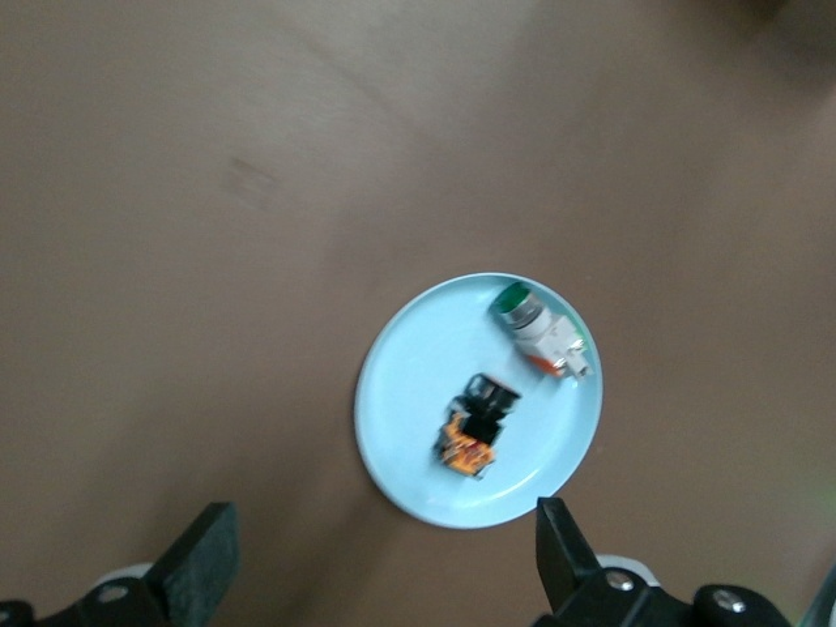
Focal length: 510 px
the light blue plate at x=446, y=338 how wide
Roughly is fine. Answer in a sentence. The real width of the light blue plate at x=446, y=338 is roughly 0.19 metres.
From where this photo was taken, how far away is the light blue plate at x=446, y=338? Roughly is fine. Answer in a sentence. Seen from the camera, the light blue plate at x=446, y=338 lies at a depth of 0.36 metres.
